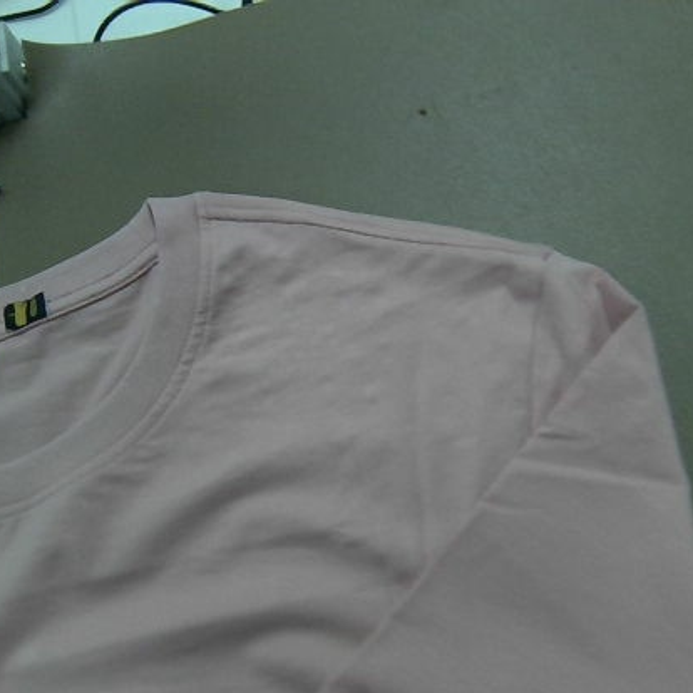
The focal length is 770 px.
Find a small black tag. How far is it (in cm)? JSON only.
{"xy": [19, 313], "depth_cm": 30.0}
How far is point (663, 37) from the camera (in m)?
0.298
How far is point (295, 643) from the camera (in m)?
0.247
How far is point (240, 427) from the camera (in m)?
0.273
